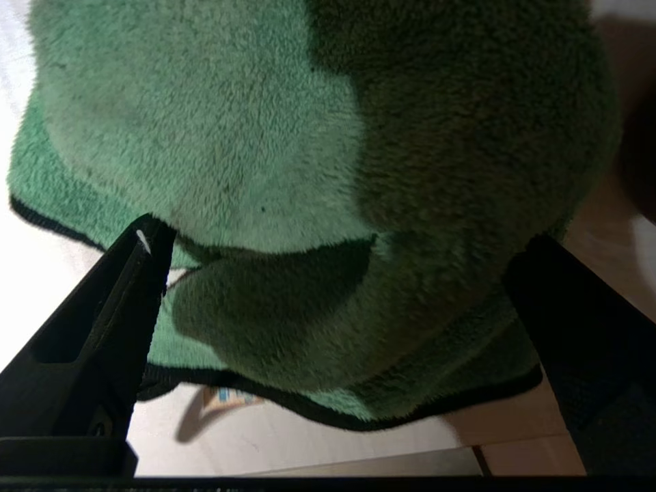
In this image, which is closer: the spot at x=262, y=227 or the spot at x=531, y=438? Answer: The spot at x=262, y=227.
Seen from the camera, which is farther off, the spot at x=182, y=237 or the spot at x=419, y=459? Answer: The spot at x=419, y=459 is the more distant one.
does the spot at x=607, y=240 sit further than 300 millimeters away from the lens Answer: Nope.
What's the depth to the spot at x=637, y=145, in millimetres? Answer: I'd estimate 148 millimeters.
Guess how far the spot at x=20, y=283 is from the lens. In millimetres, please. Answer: Roughly 170 millimeters.
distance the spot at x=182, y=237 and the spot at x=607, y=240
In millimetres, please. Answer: I get 158 millimeters.
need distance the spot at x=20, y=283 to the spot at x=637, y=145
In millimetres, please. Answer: Approximately 231 millimeters.
